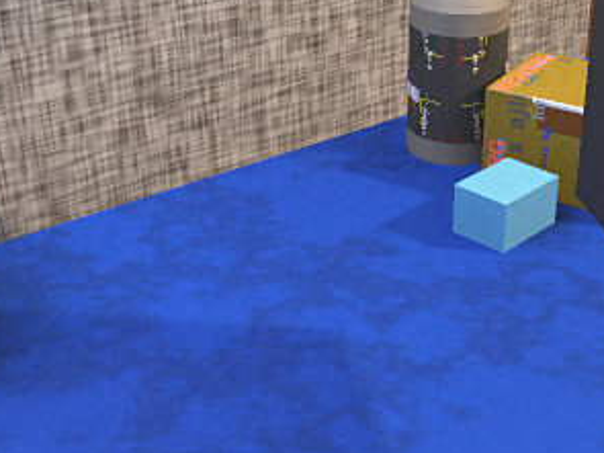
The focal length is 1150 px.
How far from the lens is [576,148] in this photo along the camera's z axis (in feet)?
2.145

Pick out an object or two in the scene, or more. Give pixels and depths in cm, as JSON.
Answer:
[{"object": "bottle", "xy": [455, 48], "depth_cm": 68.8}, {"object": "block", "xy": [504, 203], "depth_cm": 61.3}]

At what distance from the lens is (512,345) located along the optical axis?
1.799 feet

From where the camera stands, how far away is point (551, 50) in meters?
1.243

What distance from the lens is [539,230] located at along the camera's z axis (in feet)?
2.119

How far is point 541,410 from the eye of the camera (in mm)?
503
